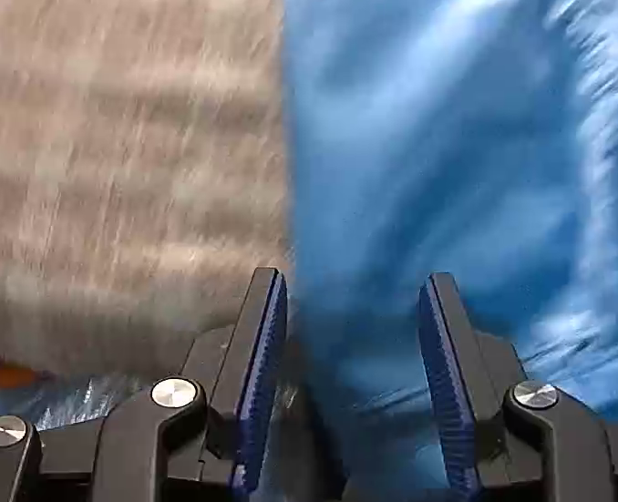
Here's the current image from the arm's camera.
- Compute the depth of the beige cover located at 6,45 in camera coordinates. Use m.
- Depth: 0.172 m.
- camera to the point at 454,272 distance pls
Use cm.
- It's roughly 16.3 cm from the lens.
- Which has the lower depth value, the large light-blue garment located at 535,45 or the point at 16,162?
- That would be the point at 16,162.
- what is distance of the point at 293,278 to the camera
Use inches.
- Roughly 6.3 in.
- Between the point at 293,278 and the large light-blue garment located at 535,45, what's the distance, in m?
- Around 0.130 m.
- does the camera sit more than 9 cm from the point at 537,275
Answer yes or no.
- yes
